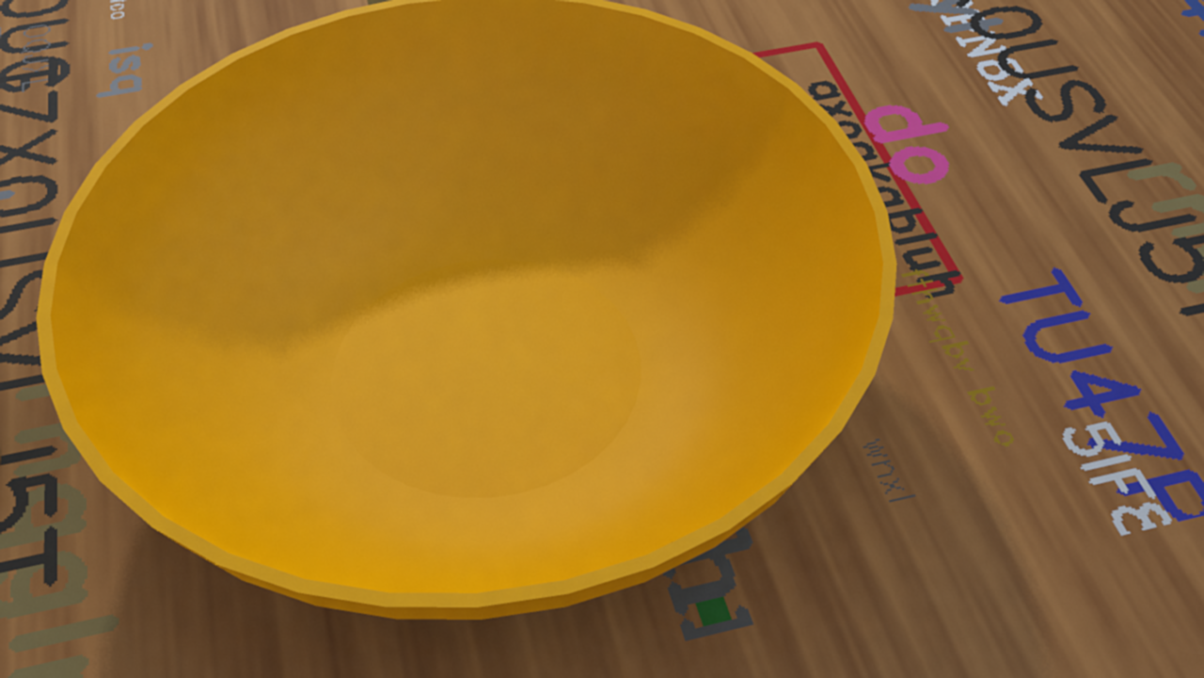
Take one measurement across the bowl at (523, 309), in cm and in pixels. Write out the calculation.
True size ≈ 18.8 cm
Endpoints: (38, 309), (893, 309)
Apparent size = 893 − 38 = 855 px
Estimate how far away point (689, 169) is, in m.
0.38
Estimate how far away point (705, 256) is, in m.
0.37
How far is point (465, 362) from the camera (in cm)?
35.4
